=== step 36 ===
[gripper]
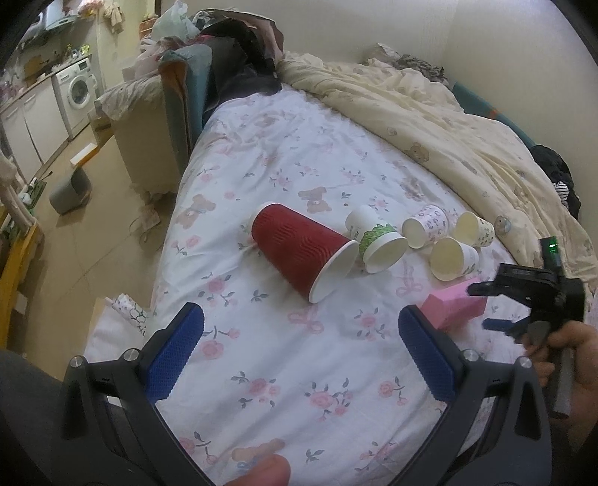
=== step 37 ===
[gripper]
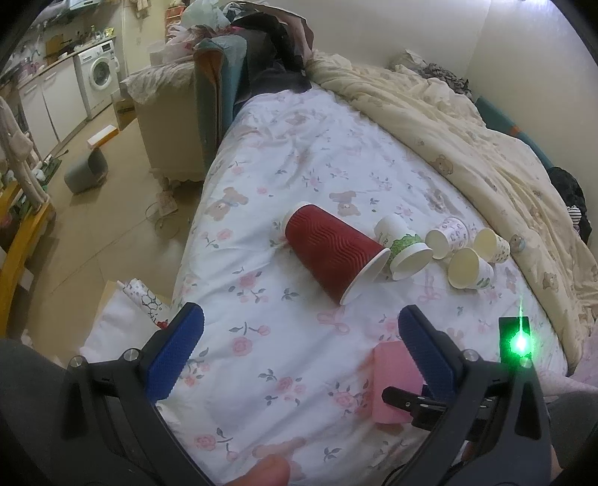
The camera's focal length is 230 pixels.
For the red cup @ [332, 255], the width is 7.4 centimeters.
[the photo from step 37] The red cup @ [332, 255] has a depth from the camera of 24.9 centimeters.
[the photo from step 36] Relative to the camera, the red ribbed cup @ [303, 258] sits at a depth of 23.9 centimeters.
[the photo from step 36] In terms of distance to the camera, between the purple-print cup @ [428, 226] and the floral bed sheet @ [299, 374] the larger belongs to the purple-print cup.
